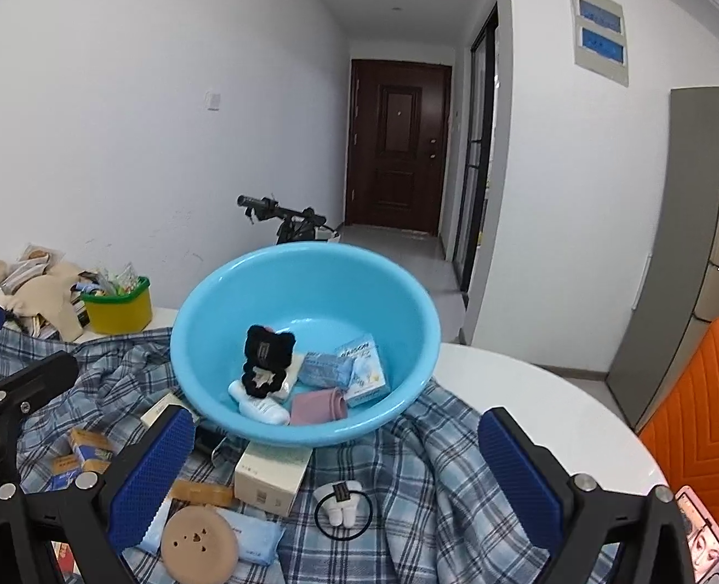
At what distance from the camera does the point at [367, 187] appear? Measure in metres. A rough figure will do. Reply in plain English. The z-distance from the camera to the point at [367, 187] is 4.09 meters.
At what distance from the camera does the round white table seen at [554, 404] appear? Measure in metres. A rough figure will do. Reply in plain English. The z-distance from the camera to the round white table seen at [554, 404] is 0.45 meters.
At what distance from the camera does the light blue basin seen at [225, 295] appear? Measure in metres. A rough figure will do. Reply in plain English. The z-distance from the camera to the light blue basin seen at [225, 295] is 0.42 meters.
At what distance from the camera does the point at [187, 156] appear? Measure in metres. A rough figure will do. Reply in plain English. The z-distance from the camera to the point at [187, 156] is 1.10 meters.
